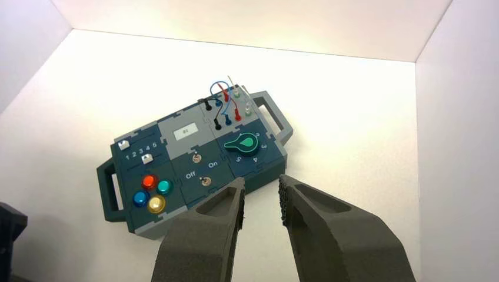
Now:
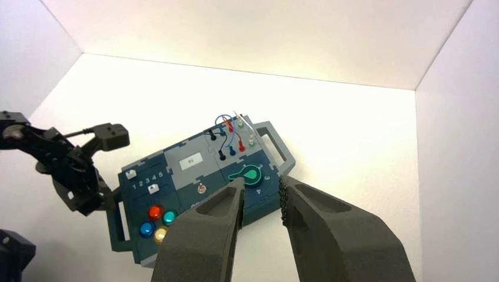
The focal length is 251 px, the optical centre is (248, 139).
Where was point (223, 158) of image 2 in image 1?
[218, 127]
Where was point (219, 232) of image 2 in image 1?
on the gripper
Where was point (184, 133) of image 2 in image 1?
[179, 106]
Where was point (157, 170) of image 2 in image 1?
[151, 140]
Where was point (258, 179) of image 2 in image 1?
[255, 147]
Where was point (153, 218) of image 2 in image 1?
[147, 188]
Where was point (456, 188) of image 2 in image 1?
[456, 153]
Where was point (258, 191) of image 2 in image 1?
[255, 159]
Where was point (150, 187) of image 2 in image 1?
[143, 157]
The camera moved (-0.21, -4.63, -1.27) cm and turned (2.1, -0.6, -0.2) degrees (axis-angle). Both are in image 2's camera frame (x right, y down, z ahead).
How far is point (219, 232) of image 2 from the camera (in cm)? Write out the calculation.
Match in image 1: it moves with the camera, so can't triangulate
Depth by eye ≈ 7.4 cm
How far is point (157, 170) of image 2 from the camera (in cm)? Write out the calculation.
Match in image 1: (151, 140)
Lens distortion: small
Corrected for the turn = (151, 140) rotated by (-2.1, 0.6, 0.2) degrees = (154, 149)
Disparity in y = 149 − 170 = -21 px
Pixels from centre = 149 − 139 = 10 px
Depth = (focal length × move down − pixels from centre × move ahead) / disparity = (251 × (-4.63) − 10 × (-1.27)) / (-21) = (-1162.13 − (-12.7)) / (-21) = -1149.43 / (-21) = 54.7 cm
